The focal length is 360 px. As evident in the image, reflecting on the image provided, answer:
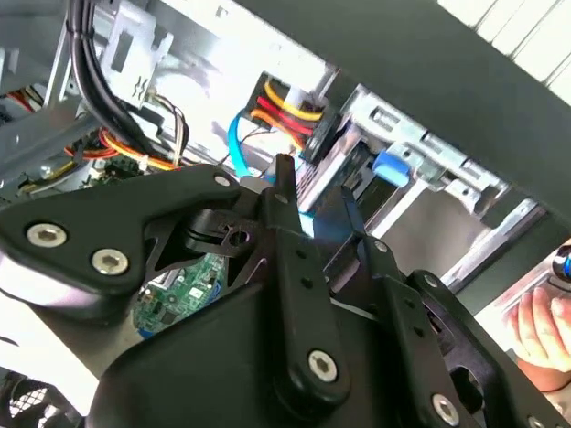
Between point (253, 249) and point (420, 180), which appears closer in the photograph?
point (253, 249)

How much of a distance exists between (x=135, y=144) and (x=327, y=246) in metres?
0.154

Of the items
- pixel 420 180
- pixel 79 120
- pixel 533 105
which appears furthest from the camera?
pixel 79 120

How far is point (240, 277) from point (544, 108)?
0.424ft

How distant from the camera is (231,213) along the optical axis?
108mm

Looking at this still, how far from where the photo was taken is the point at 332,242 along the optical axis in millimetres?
136

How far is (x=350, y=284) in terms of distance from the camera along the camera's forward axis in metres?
0.118

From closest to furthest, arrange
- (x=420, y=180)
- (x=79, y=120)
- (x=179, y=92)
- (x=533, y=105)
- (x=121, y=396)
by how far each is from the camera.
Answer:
(x=121, y=396) → (x=533, y=105) → (x=420, y=180) → (x=79, y=120) → (x=179, y=92)

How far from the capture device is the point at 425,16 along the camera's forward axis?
0.123 metres

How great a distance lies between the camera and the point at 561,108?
13.6 cm

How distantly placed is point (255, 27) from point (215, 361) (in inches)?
4.46

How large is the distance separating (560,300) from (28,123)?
0.487 meters

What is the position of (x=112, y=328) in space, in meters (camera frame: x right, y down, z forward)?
(-0.033, 0.022, 0.068)

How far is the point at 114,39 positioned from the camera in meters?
0.232

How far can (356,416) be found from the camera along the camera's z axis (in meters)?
0.066

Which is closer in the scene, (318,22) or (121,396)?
(121,396)

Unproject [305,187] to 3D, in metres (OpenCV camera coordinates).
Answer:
(0.011, -0.015, 0.205)

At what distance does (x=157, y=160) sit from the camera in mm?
232

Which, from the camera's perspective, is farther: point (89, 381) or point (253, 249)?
point (253, 249)

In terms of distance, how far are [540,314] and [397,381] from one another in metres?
0.400

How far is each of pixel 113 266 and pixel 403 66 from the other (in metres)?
0.117

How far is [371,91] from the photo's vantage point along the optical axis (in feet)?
0.448

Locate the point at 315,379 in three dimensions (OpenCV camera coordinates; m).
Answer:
(0.005, 0.028, 0.061)
